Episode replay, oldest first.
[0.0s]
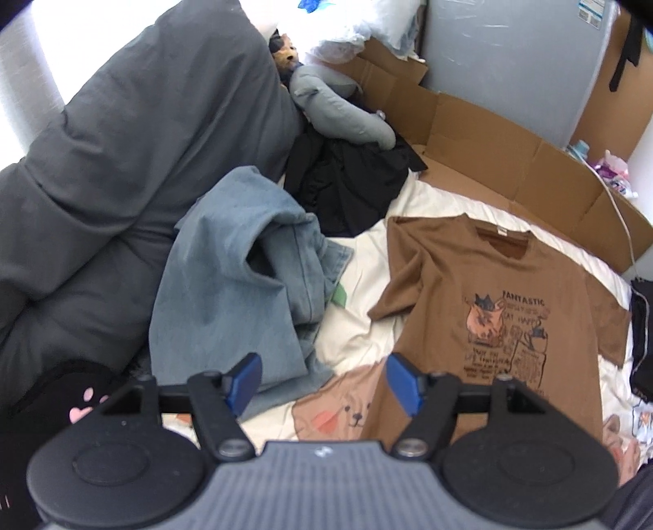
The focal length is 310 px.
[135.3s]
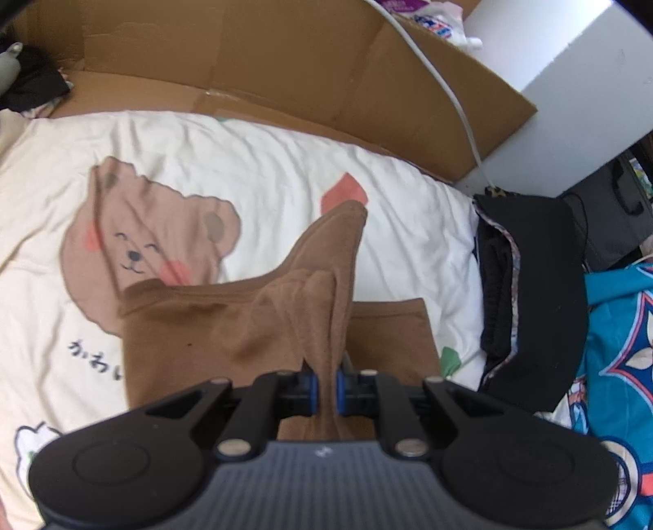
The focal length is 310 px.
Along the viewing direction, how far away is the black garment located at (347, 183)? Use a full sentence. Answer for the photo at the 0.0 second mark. The distance between the camera and the black garment located at (347, 183) comes out to 56.6 cm.
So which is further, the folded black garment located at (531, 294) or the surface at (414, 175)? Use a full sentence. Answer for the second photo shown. Of the folded black garment located at (531, 294) and the surface at (414, 175), the more remote from the camera is the surface at (414, 175).
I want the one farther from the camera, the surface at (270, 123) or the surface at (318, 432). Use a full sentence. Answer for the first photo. Of the pair the surface at (270, 123) and the surface at (318, 432), the one farther out is the surface at (270, 123).
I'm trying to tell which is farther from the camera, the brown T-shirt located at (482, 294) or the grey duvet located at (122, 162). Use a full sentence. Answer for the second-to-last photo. When the brown T-shirt located at (482, 294) and the grey duvet located at (122, 162) are compared by camera distance, the farther is the brown T-shirt.
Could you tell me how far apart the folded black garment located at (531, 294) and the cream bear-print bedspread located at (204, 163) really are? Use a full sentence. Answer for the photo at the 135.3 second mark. From the folded black garment located at (531, 294) to the cream bear-print bedspread located at (204, 163) it is 41.6 cm.
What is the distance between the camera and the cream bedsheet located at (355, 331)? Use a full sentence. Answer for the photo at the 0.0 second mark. Looking through the camera, the cream bedsheet located at (355, 331) is about 46.9 cm away.
